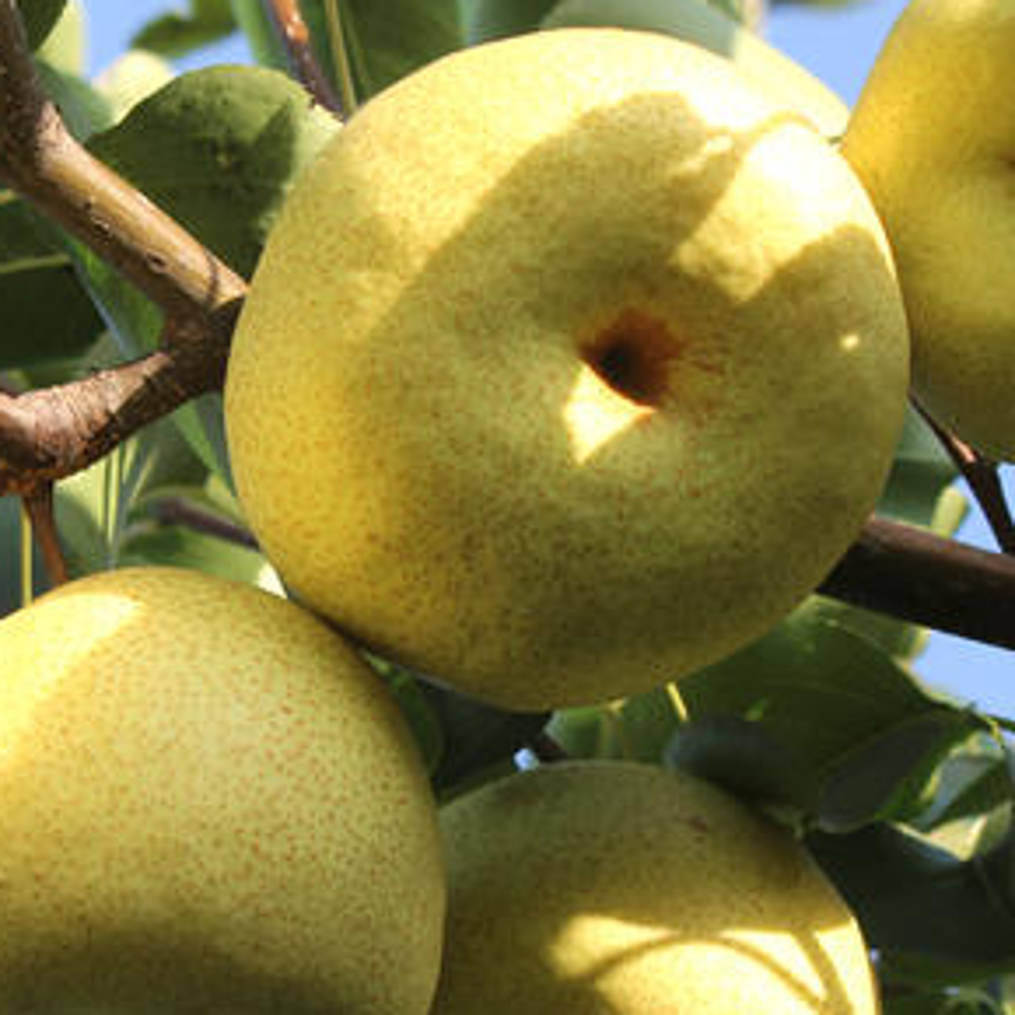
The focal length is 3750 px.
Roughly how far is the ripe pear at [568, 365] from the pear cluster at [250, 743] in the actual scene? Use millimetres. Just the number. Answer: 60
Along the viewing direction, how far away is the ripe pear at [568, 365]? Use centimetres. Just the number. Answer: 44.9
